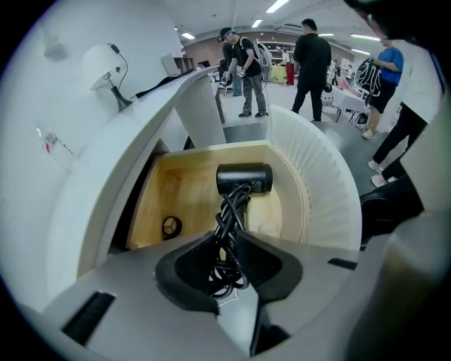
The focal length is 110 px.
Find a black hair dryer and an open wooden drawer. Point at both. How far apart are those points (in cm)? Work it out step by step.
Black hair dryer: pixel (245, 178), depth ≈ 21.7 cm
Open wooden drawer: pixel (182, 197), depth ≈ 28.8 cm
Difference in the image plane ≈ 17.4 cm
Depth difference = 28.8 - 21.7 = 7.1 cm
Distance = √(difference in the image plane² + depth difference²) = √(17.4² + 7.1²) = 18.8 cm
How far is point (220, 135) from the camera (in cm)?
84.6
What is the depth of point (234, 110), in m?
2.037
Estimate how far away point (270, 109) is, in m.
0.161
